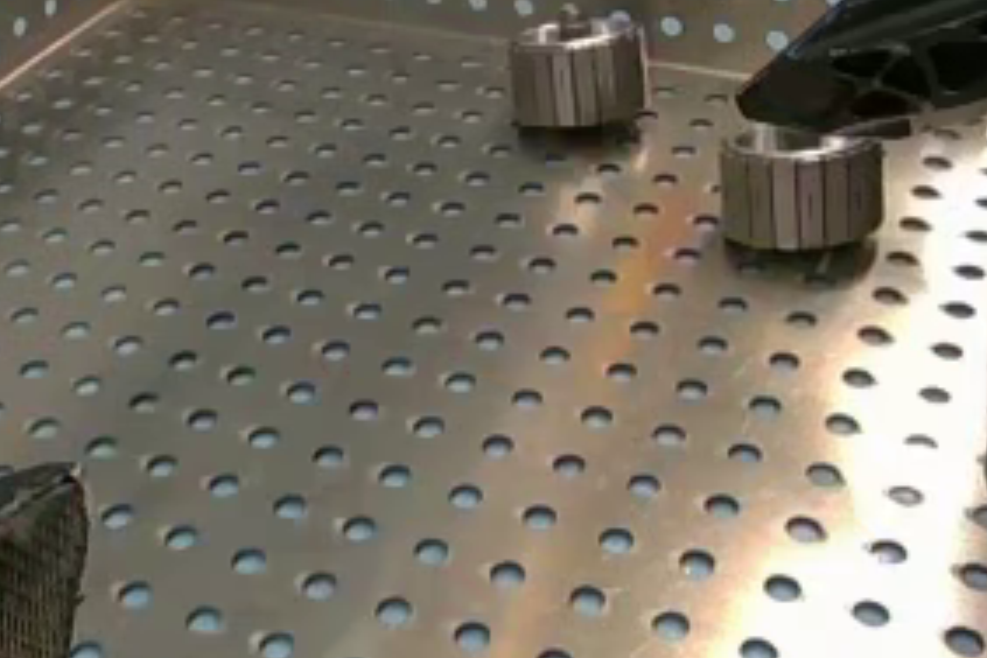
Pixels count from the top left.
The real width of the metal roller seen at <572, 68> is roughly 3.3 centimetres.
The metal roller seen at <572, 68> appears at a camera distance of 34.3 centimetres.
